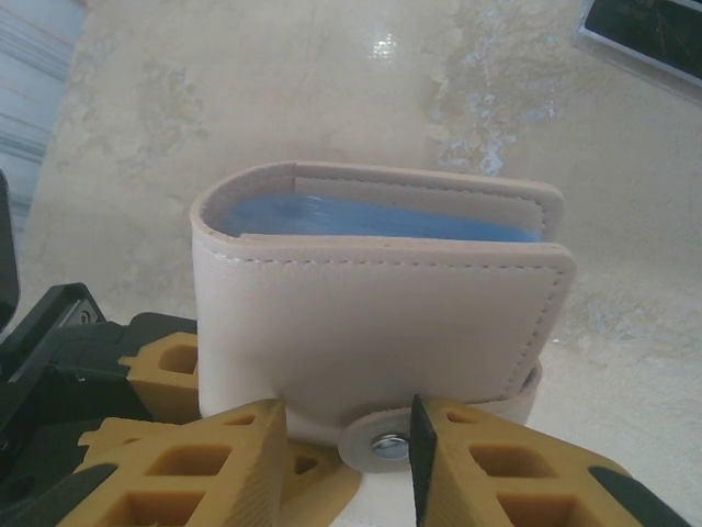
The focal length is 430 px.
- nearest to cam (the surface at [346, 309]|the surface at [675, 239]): the surface at [346, 309]
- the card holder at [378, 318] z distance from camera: 8.0 cm
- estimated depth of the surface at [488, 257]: 7.2 cm
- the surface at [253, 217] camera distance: 8.6 cm
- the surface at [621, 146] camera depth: 23.0 cm
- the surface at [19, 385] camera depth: 10.7 cm
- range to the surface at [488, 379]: 8.9 cm
